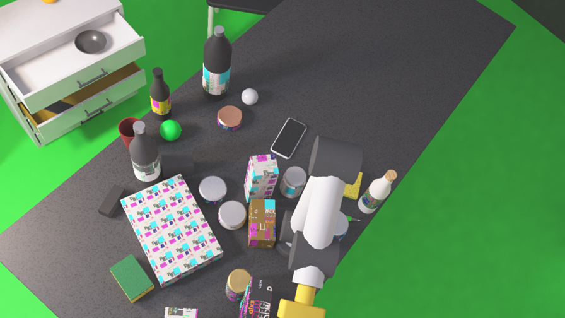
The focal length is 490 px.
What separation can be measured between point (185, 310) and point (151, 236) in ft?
0.969

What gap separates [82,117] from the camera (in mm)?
2257

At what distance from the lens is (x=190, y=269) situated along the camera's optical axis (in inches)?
53.66

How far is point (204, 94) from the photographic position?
5.523 ft

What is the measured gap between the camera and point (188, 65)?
9.338 feet

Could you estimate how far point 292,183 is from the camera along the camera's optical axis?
1477 mm

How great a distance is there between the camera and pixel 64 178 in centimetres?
241.5

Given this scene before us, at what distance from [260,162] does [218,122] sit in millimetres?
327

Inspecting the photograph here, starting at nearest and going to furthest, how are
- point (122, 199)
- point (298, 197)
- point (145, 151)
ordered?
1. point (145, 151)
2. point (122, 199)
3. point (298, 197)

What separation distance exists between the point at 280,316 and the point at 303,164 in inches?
26.00

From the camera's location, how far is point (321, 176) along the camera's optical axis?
3.422 feet

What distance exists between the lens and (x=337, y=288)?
2377 millimetres

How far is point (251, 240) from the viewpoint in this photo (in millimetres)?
1404

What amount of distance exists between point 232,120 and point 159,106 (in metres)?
0.239

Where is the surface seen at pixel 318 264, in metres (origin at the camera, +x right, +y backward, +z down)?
(0.079, -1.070, 0.230)

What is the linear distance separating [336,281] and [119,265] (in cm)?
130.0

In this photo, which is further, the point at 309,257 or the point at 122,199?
the point at 122,199

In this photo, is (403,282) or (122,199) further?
(403,282)

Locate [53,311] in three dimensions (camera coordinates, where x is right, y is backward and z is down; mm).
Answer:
(-609, -1302, 406)

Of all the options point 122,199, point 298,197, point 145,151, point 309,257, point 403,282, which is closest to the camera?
point 309,257

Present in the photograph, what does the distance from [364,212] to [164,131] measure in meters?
0.687

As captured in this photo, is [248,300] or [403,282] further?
[403,282]

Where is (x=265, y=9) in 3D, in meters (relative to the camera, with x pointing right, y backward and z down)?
(-0.086, -2.522, -0.770)
